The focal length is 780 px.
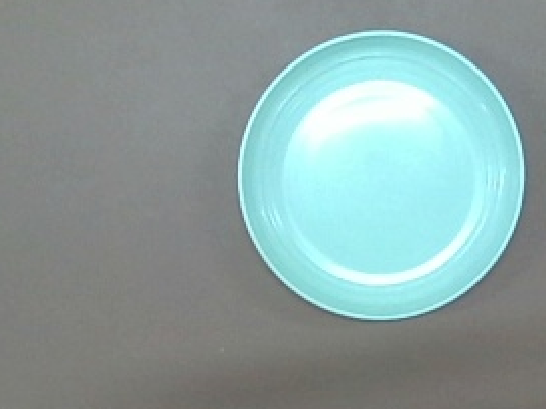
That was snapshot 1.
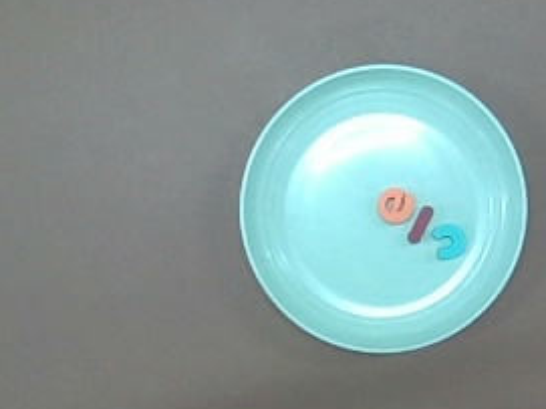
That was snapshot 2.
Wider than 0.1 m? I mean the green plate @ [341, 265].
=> Yes
